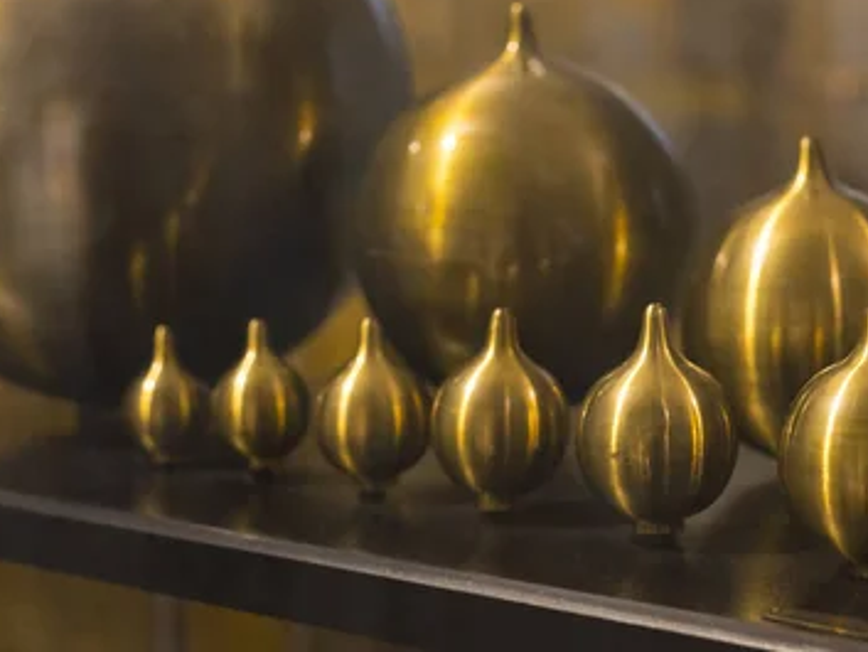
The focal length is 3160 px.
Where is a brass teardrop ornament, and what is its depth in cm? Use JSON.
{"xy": [522, 217], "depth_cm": 120.2}
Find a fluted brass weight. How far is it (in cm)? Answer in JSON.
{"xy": [657, 434], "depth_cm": 104.6}
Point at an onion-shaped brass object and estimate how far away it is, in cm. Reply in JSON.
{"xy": [109, 102], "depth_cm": 124.5}
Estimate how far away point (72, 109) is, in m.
1.245
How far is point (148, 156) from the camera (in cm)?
125.3
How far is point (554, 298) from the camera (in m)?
1.209
